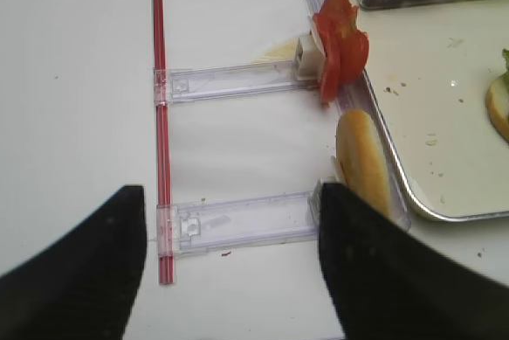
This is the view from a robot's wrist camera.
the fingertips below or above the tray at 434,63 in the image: Below
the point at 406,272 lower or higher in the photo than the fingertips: Lower
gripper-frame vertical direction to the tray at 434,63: Down
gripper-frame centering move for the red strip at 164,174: Left 0.054 meters; down 0.105 meters
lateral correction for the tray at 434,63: Right
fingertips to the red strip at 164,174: 0.241 meters
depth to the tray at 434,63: 0.408 meters
